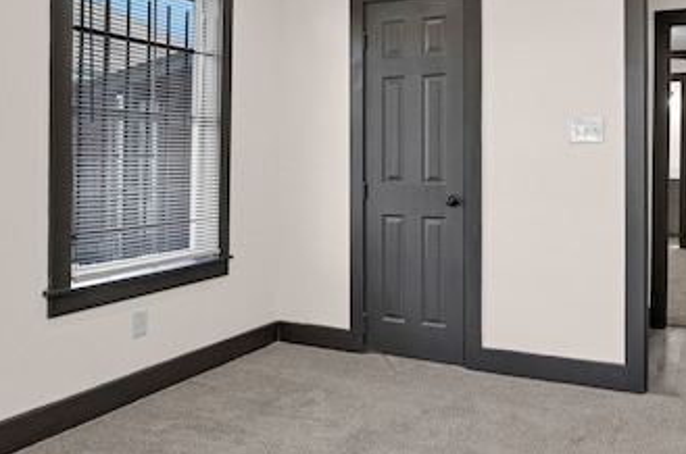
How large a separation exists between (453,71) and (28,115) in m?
2.12

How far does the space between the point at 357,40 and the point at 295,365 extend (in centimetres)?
193

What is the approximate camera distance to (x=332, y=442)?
3.00 metres

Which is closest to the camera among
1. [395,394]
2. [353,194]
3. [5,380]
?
[5,380]

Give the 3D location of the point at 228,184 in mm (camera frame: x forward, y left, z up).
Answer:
(4121, 639, 255)

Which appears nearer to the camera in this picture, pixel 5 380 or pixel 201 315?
pixel 5 380

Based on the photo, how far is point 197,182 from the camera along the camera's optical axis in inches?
157

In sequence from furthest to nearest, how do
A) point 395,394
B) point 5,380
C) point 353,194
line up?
point 353,194, point 395,394, point 5,380

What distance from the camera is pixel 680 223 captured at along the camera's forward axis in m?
8.27

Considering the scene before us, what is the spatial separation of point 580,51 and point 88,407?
2.89 m

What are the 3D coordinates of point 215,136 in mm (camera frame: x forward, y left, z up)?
(4050, 701, 521)

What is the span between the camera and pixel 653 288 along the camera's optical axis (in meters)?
4.78

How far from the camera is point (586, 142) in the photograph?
3.48 meters

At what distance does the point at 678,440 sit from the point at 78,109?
2.96m

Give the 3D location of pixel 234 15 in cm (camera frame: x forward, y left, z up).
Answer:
(409, 62, 123)

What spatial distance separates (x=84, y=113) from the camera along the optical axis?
10.8ft

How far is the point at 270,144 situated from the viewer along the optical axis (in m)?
4.47

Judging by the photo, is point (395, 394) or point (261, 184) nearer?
point (395, 394)

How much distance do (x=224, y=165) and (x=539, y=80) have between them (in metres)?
1.82

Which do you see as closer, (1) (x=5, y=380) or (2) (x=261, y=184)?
(1) (x=5, y=380)

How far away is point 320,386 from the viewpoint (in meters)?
3.72

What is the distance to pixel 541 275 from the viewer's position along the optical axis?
3.69 meters

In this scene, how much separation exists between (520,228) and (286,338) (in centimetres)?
171
